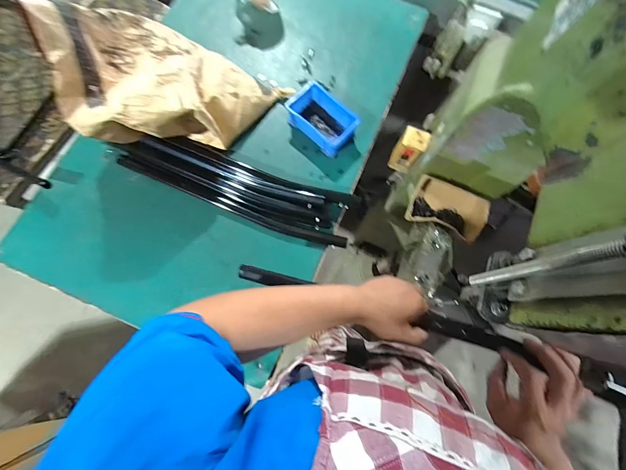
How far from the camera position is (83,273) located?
60.6cm

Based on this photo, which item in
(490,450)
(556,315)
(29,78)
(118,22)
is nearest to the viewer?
(556,315)

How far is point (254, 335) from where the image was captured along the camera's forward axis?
0.331 metres

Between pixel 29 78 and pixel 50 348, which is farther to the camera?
pixel 50 348

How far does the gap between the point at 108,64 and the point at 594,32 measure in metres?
0.652

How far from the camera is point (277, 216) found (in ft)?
2.135

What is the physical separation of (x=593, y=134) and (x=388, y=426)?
27.1cm

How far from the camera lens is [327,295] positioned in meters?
0.365

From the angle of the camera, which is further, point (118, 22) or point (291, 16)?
point (291, 16)

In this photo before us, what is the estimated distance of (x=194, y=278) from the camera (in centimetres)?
62.3

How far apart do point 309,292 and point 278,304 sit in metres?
0.040

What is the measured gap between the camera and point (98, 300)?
0.595 m

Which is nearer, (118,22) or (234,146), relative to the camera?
(118,22)

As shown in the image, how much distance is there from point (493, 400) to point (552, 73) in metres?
0.379

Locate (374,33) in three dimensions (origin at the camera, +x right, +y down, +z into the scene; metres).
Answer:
(0.160, -0.524, 0.795)

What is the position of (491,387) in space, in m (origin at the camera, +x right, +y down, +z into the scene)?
(0.224, 0.191, 0.383)

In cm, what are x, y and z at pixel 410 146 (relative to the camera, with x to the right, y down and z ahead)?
(20.4, -18.6, 64.0)

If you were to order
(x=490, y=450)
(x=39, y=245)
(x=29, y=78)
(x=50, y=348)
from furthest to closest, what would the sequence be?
(x=50, y=348)
(x=29, y=78)
(x=39, y=245)
(x=490, y=450)

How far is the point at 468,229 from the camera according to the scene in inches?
24.75

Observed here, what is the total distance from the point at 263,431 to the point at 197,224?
1.631 feet

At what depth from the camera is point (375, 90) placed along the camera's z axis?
0.724 m

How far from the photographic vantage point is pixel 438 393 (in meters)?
0.391

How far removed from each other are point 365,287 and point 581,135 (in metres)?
0.258
